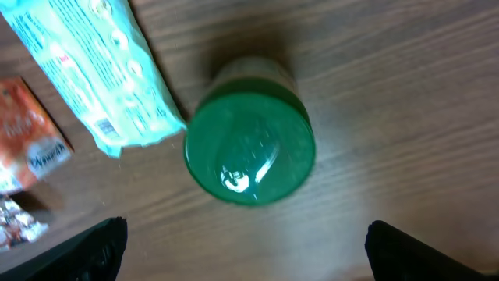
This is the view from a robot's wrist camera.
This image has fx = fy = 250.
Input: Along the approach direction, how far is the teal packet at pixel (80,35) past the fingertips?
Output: Approximately 3.9 inches.
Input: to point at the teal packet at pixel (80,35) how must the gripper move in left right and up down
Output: 4.2 inches left, 2.6 inches up.
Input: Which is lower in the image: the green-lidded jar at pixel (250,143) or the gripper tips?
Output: The gripper tips.
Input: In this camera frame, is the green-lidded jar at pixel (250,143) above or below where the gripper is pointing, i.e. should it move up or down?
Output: Up.
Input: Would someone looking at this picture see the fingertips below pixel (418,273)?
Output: No.
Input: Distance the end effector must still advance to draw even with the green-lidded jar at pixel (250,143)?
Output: Approximately 1.5 inches.
